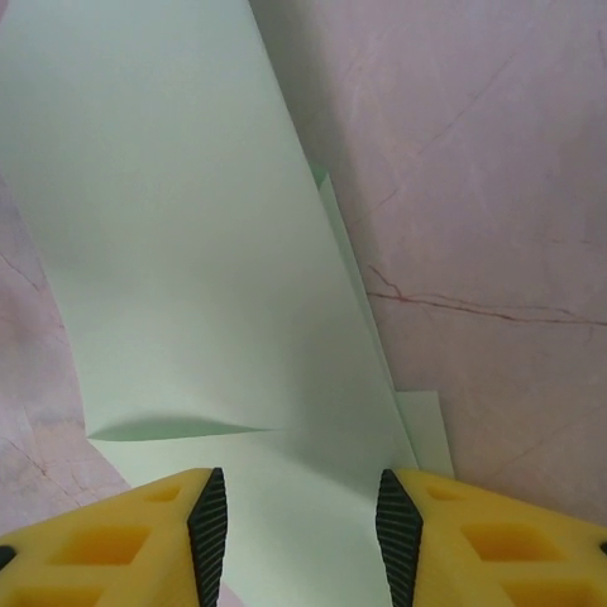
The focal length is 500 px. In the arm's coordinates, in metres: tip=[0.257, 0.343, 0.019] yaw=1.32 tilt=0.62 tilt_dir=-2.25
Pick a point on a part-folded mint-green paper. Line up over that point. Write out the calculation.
Part-folded mint-green paper: pixel (132, 119)
Where the gripper would land: (328, 471)
Offset right in the image ≈ -0.048 m
Offset up in the image ≈ 0.072 m
Image right, in the arm's axes = (cos(yaw), sin(yaw)) = (cos(1.32), sin(1.32)) = (0.248, 0.969)
Image up, in the arm's axes = (-sin(yaw), cos(yaw)) = (-0.969, 0.248)
Move = offset right · image right + offset up · image up = -0.048 · (0.248, 0.969) + 0.072 · (-0.969, 0.248) = (-0.082, -0.029) m
New position = tip + move = (0.257, 0.343) + (-0.082, -0.029) = (0.175, 0.314) m
Distance to move = √((-0.082)² + (-0.029)²) = 0.087 m
Lined up before the move (within 0.02 m)? 0.087 ≥ 0.02, so no
